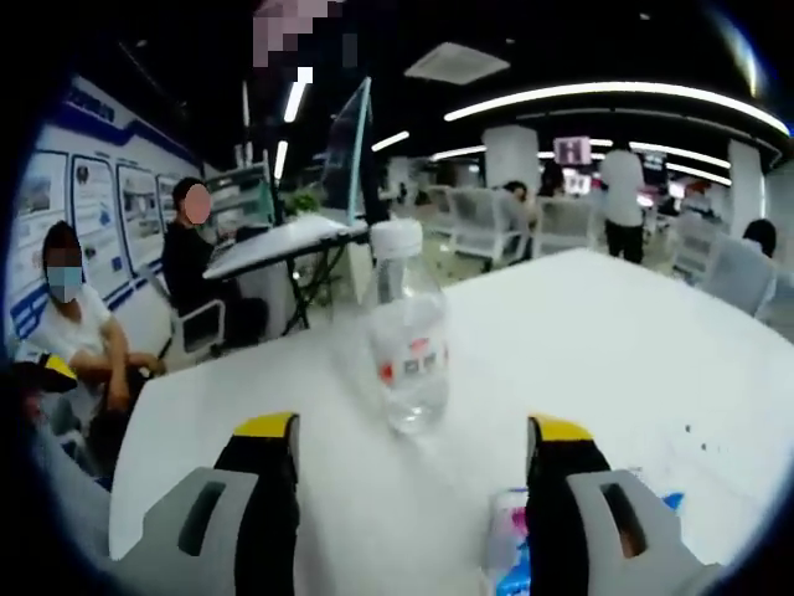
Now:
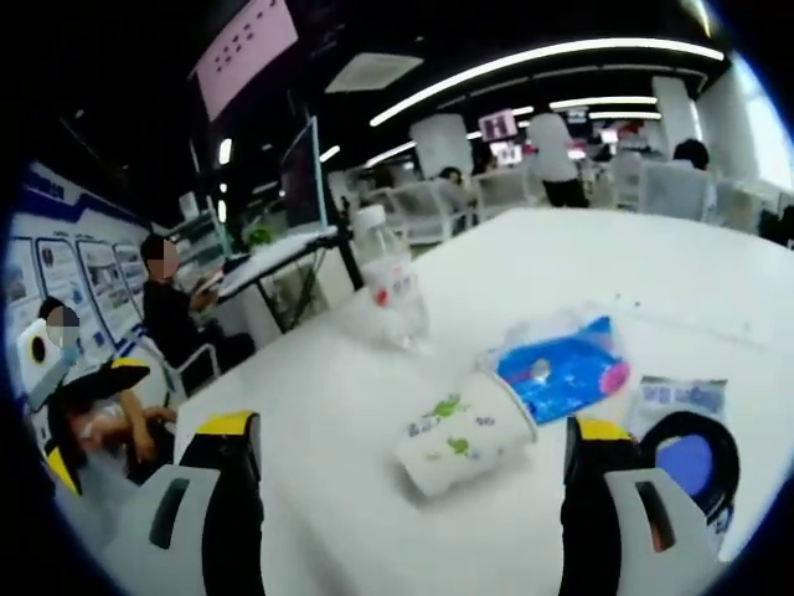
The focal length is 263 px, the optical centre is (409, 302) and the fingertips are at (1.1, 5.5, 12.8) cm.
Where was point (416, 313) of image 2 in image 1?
[431, 395]
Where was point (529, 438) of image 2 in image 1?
out of view
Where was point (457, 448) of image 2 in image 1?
out of view
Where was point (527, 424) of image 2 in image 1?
out of view
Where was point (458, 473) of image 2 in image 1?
out of view
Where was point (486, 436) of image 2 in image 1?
out of view
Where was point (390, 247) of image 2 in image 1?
[417, 292]
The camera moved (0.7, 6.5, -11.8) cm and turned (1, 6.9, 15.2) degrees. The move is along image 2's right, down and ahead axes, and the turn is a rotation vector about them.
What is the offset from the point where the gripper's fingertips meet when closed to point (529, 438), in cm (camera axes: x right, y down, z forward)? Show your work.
In image 1: out of view, so can't triangulate
Depth by eye ≈ 13.9 cm
Right of the camera ≈ 7.6 cm
Down from the camera ≈ 8.7 cm
From the fingertips = (right, down, depth) - fingertips = (7.6, 8.7, 13.9) - (1.1, 5.5, 12.8) = (6.5, 3.2, 1.1) cm
Would the fingertips close on that exact spot? no
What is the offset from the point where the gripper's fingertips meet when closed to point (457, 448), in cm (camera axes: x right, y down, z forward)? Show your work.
In image 1: out of view, so can't triangulate
Depth by eye ≈ 13.7 cm
Right of the camera ≈ 2.8 cm
Down from the camera ≈ 8.7 cm
From the fingertips = (right, down, depth) - fingertips = (2.8, 8.7, 13.7) - (1.1, 5.5, 12.8) = (1.7, 3.2, 0.9) cm
Would the fingertips close on that exact spot? no
